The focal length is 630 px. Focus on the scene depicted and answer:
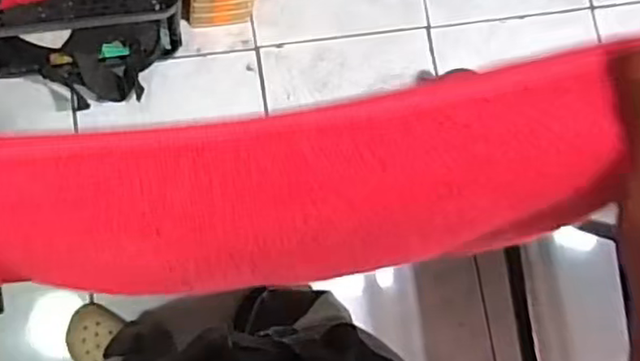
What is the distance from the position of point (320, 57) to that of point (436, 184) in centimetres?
110.9

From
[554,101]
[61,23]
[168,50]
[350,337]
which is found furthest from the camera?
[168,50]

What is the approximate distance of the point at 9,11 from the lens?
3.035 feet

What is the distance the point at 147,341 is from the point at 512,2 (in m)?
1.050

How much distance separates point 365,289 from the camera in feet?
4.378

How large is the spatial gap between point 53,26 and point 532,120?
0.908 m

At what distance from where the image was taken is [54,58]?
3.715 feet

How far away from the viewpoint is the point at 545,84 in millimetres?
278

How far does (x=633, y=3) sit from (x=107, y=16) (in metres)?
1.233

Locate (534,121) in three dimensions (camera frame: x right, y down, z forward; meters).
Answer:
(0.092, -0.026, 0.286)

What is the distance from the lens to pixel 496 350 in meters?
1.363

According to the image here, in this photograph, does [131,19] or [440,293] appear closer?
[131,19]

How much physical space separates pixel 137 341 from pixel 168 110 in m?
0.482

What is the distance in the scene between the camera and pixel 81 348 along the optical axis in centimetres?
113.1

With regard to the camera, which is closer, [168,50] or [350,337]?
[350,337]

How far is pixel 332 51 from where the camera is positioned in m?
1.365

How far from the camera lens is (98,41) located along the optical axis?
45.43 inches

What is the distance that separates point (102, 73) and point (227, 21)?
0.293m

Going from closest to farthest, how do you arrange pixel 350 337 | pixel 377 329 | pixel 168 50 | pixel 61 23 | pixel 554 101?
pixel 554 101 < pixel 350 337 < pixel 61 23 < pixel 168 50 < pixel 377 329

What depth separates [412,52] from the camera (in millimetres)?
1391

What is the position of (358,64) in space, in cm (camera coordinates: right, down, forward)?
(8.1, -25.1, 137.2)

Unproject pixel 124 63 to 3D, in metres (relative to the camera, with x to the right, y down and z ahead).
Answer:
(-0.379, -0.228, 1.176)
